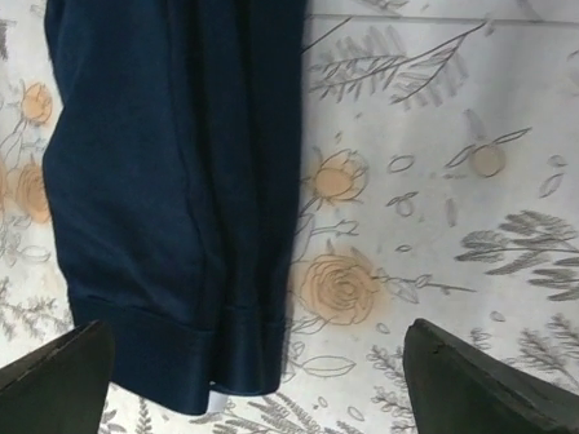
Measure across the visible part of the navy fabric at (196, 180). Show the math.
Actual size ≈ 9.3 cm
Edge pixels: (45, 180), (297, 180)
Size in pixels = 297 - 45 = 252 px
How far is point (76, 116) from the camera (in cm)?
18.9
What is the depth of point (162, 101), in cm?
16.9
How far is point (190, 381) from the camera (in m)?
0.196
